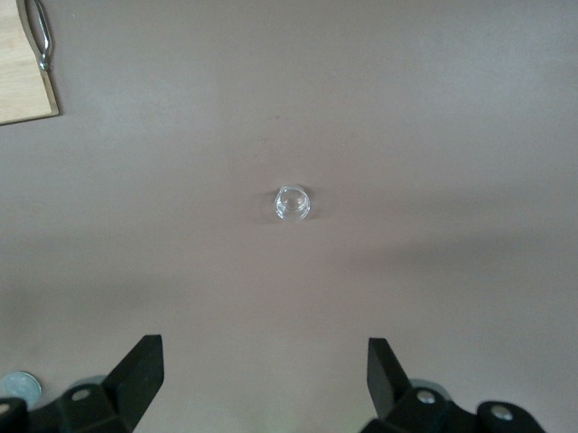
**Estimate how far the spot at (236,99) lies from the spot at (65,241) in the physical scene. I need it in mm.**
approximately 357 millimetres

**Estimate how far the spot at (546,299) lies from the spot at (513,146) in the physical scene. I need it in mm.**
approximately 263 millimetres

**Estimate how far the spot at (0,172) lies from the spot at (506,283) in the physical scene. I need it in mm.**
approximately 818 millimetres

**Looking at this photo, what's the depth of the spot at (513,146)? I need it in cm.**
approximately 51 centimetres

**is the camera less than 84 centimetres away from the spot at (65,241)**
yes

